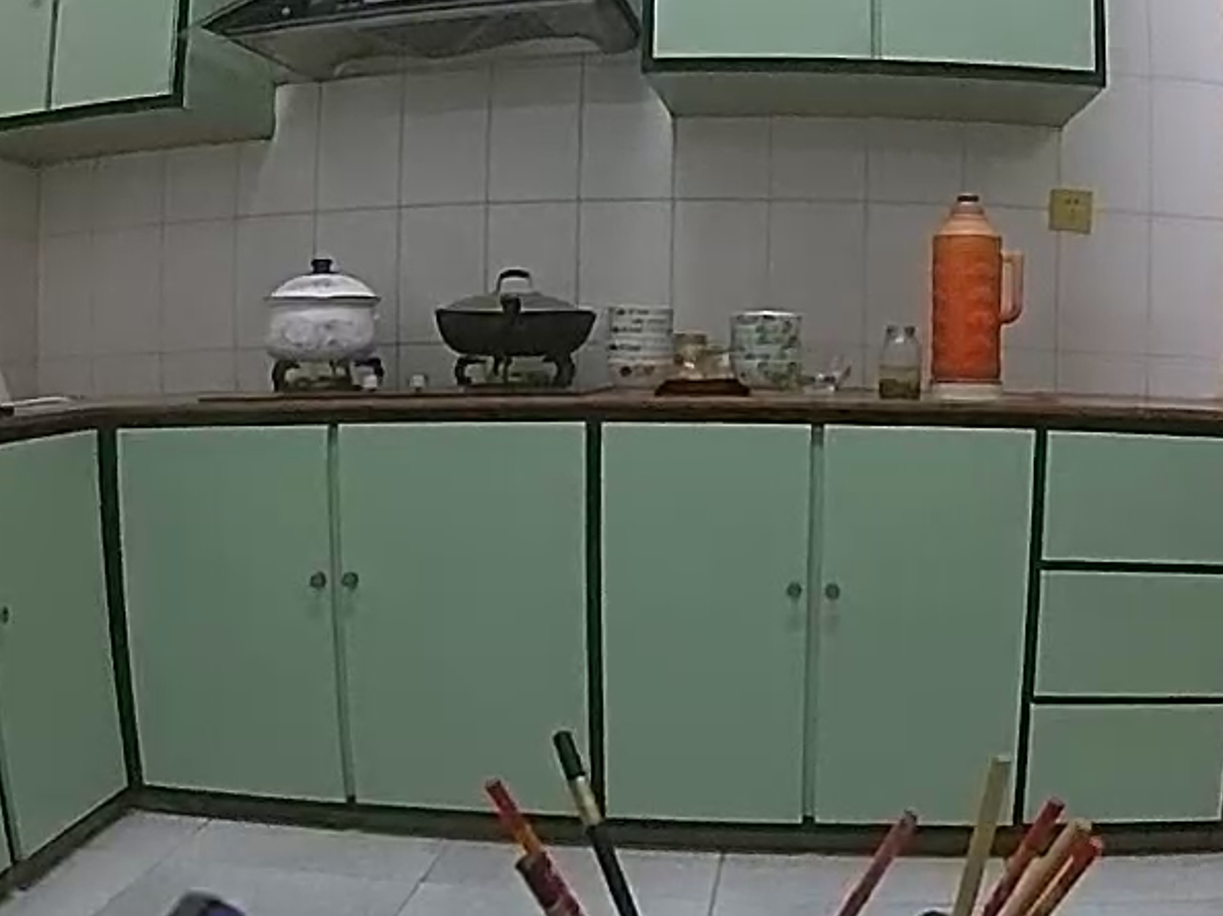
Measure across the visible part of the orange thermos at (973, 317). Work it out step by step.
Physical span ≈ 33.4 cm
Edges: (973, 194), (973, 388)
Apparent span = 388 - 194 = 194 px
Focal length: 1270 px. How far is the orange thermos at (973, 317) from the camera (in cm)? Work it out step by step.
Distance = focal length * physical span / apparent span = 1270 * 33.4 / 194 = 218.6 cm
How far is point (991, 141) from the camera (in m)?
2.47
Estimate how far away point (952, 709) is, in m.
2.10
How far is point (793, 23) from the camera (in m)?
2.02
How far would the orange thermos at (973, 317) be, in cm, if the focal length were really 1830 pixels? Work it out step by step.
Distance = focal length * physical span / apparent span = 1830 * 33.4 / 194 = 315.1 cm
